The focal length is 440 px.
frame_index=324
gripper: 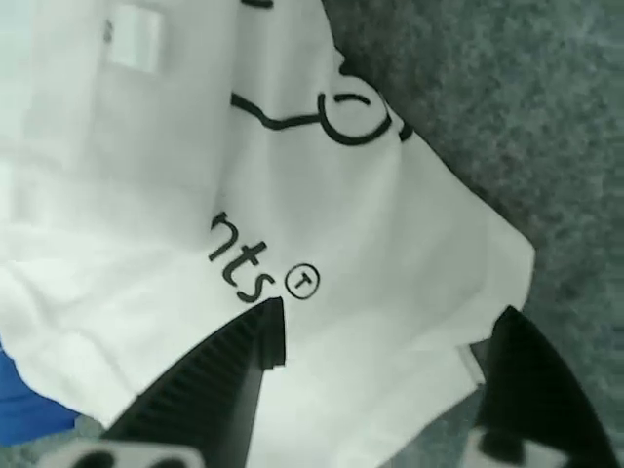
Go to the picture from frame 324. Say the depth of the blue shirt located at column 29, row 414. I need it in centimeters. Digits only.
19.0
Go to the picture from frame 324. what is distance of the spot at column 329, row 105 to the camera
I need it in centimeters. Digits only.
14.3
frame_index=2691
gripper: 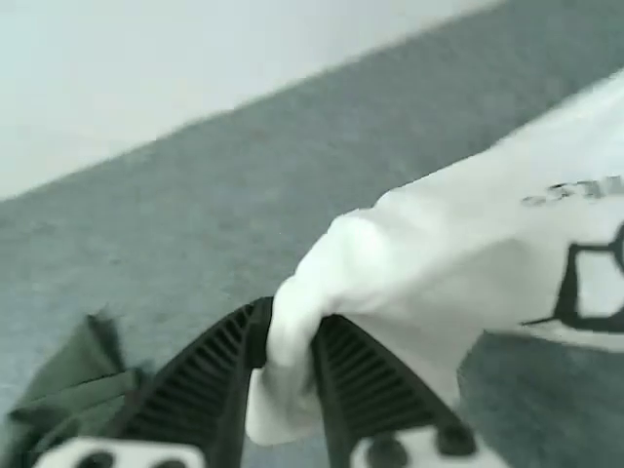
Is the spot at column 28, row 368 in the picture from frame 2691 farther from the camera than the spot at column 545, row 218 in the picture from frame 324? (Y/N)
Y
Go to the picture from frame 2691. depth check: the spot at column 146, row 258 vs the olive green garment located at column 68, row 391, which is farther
spot at column 146, row 258
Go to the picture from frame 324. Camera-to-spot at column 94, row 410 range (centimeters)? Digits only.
18.4
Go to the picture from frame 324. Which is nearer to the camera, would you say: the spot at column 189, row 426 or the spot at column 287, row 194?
spot at column 189, row 426
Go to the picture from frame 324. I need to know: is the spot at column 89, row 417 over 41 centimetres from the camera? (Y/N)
N
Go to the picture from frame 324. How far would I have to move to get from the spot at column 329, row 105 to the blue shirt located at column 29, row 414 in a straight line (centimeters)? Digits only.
18.1
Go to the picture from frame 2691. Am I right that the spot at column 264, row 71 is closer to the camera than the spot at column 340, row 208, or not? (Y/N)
N
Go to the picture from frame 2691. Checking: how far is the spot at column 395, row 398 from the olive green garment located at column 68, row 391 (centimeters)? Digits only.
34.2
